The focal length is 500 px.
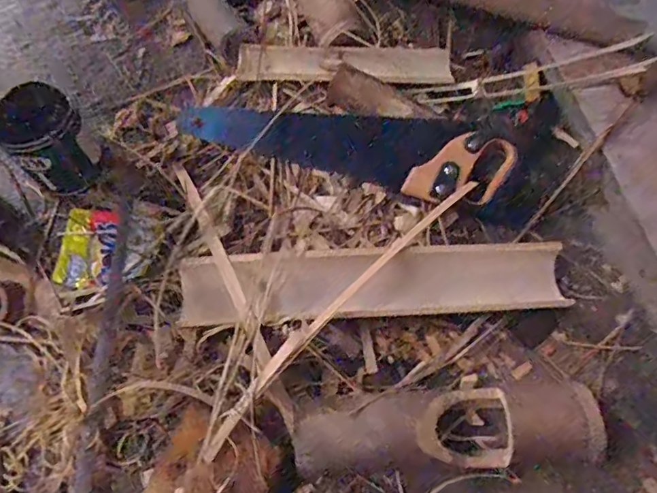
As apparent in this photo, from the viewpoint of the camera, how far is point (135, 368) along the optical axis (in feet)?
1.792

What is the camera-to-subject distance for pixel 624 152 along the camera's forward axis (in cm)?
72.1

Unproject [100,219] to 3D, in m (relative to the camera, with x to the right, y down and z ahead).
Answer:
(-0.287, -0.034, 0.630)

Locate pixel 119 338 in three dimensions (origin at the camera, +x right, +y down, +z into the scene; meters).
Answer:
(-0.235, 0.103, 0.561)

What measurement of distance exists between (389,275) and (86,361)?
13.71 inches

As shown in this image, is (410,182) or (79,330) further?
(410,182)

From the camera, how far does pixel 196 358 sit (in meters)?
0.529

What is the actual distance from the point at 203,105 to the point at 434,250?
0.394 meters

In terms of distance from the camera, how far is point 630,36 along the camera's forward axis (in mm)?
672

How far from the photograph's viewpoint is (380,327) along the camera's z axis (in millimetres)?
588

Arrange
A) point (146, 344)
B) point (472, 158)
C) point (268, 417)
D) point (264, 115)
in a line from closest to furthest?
point (268, 417)
point (146, 344)
point (472, 158)
point (264, 115)

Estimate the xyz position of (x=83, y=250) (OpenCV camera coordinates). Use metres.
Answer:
(-0.305, 0.006, 0.625)

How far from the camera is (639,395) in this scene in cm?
54.5

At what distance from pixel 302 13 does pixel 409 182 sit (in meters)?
0.330

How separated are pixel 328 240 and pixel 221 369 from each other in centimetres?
20.3

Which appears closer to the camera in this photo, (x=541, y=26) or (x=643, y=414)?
(x=643, y=414)

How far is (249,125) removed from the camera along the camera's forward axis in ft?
2.262

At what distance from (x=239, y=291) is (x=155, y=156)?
0.251 metres

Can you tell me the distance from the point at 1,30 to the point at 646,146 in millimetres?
972

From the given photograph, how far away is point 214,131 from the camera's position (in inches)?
27.36

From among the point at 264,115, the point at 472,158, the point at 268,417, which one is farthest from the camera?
the point at 264,115

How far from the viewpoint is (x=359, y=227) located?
62.9 centimetres

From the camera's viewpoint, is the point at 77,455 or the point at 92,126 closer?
the point at 77,455
